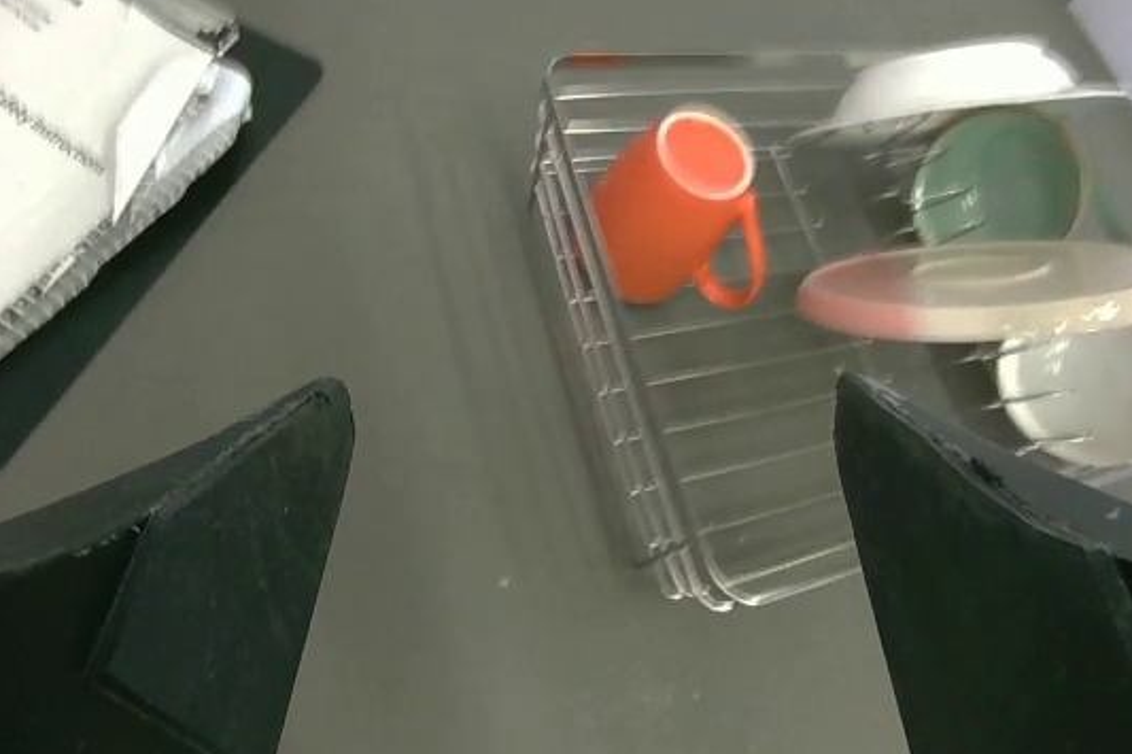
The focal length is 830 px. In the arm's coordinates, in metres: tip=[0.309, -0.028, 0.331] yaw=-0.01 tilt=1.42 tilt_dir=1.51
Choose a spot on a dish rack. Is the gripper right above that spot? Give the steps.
Dish rack: at (704, 402)
Going straight down, the gripper lands at: (397, 642)
Offset right in the picture ≈ 0.174 m
Offset up in the picture ≈ 0.150 m
Picture right, in the arm's axes = (cos(yaw), sin(yaw)) = (cos(-0.01), sin(-0.01)) = (1.000, -0.010)
Picture up, in the arm's axes = (-sin(yaw), cos(yaw)) = (0.010, 1.000)
Move = offset right * picture right + offset up * picture up = 0.174 * (1.000, -0.010) + 0.150 * (0.010, 1.000) = (0.175, 0.148) m
New position = tip + move = (0.309, -0.028) + (0.175, 0.148) = (0.484, 0.120) m
Distance to move = sqrt(0.175^2 + 0.148^2) = 0.229 m
Lined up (within 0.02 m)? 0.229 >= 0.02, so no
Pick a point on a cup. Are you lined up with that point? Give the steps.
Cup: at (670, 200)
Going straight down, the gripper lands at: (397, 642)
Offset right in the picture ≈ 0.103 m
Offset up in the picture ≈ 0.205 m
Picture right, in the arm's axes = (cos(yaw), sin(yaw)) = (cos(-0.01), sin(-0.01)) = (1.000, -0.010)
Picture up, in the arm's axes = (-sin(yaw), cos(yaw)) = (0.010, 1.000)
Move = offset right * picture right + offset up * picture up = 0.103 * (1.000, -0.010) + 0.205 * (0.010, 1.000) = (0.105, 0.204) m
New position = tip + move = (0.309, -0.028) + (0.105, 0.204) = (0.414, 0.176) m
Distance to move = sqrt(0.105^2 + 0.204^2) = 0.229 m
Lined up (within 0.02 m)? 0.229 >= 0.02, so no
